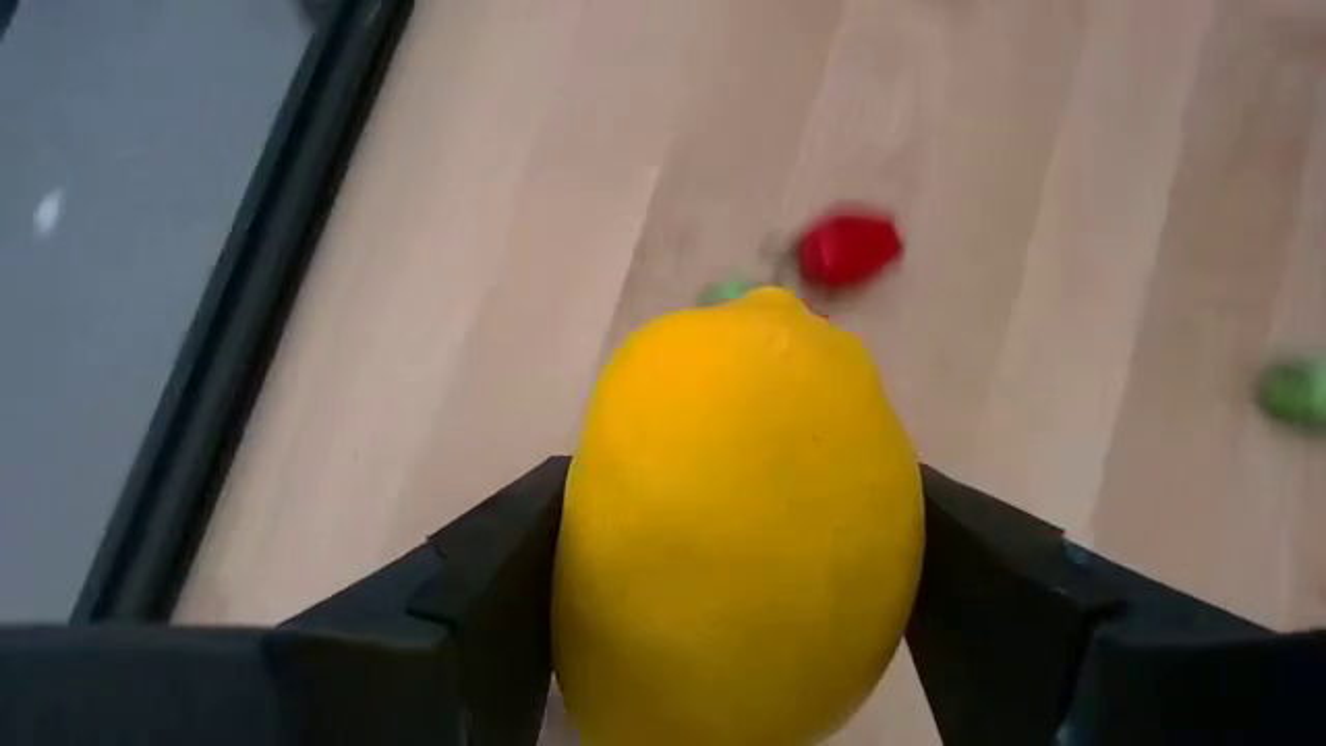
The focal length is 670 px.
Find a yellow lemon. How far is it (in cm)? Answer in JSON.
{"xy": [742, 537], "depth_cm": 7.2}
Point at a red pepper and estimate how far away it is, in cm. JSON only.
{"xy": [850, 245], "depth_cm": 23.2}
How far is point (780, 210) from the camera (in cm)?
24.9
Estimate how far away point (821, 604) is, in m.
0.073
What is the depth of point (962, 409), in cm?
24.2
